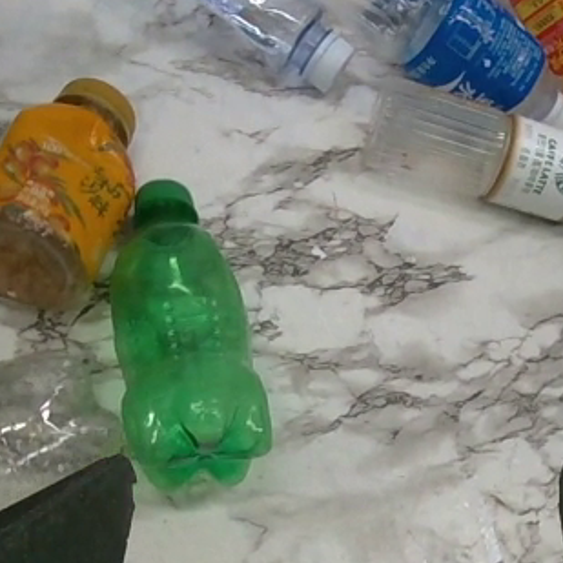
If a flash went off at the camera, which object would its light reach last, the white cap located at column 325, row 66 or the green bottle located at column 195, row 412?
1) the white cap
2) the green bottle
Answer:
1)
After a 90-degree clockwise rotation of the image, is the green bottle located at column 195, row 412 positioned above or below the white cap located at column 325, row 66?
1) above
2) below
Answer:
1)
Which piece, left or right, would the white cap located at column 325, row 66 land in if the picture were sliced top to bottom at a point between the green bottle located at column 195, row 412 and the white cap located at column 325, row 66?
1) left
2) right
Answer:
2)
